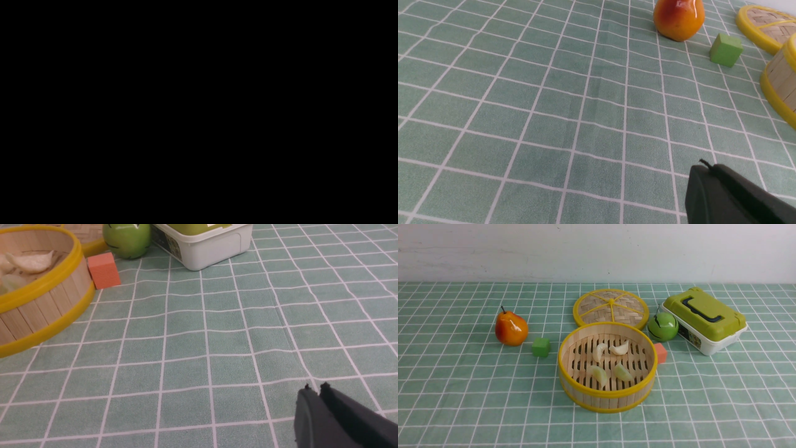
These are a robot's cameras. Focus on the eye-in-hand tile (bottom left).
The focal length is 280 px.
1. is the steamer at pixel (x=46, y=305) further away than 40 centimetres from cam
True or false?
False.
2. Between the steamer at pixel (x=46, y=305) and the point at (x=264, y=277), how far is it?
It comes to 28.1 centimetres.
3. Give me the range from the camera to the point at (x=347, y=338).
30.5 centimetres.
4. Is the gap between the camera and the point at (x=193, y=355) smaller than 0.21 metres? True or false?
False.
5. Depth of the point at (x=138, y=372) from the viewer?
Its depth is about 28.9 centimetres.
